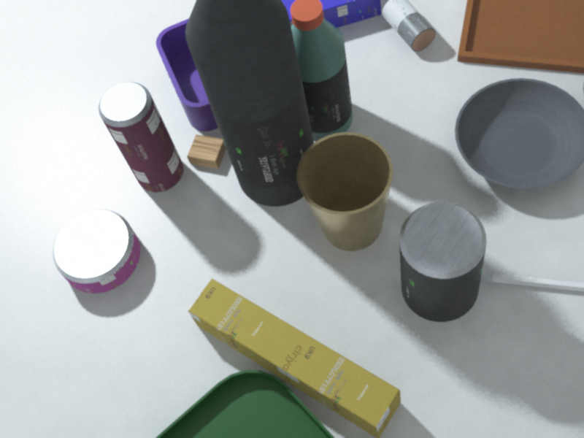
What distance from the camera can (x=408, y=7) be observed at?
3.065 ft

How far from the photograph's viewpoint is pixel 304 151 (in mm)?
816

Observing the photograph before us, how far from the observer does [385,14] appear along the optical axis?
95.0cm

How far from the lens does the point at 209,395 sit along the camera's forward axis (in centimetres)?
76.9

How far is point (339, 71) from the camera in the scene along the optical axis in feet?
2.674

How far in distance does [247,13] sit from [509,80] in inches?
13.71

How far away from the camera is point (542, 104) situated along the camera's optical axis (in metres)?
0.873

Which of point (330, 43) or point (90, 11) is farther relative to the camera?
point (90, 11)

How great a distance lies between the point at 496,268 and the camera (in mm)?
806

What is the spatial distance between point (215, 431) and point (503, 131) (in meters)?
0.426

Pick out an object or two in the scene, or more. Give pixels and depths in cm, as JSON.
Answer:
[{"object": "box", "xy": [296, 358], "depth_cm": 74.5}, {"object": "block", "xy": [206, 151], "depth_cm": 89.7}]

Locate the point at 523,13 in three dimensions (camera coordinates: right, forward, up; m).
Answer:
(0.264, 0.945, 0.235)

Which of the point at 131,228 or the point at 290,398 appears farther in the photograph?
the point at 131,228

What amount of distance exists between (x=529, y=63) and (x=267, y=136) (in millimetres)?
332

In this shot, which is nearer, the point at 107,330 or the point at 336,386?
the point at 336,386

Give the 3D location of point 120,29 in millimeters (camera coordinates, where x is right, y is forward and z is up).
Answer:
(-211, 1020, 234)

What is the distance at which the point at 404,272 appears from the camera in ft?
2.424

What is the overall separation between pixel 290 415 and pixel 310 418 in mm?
19
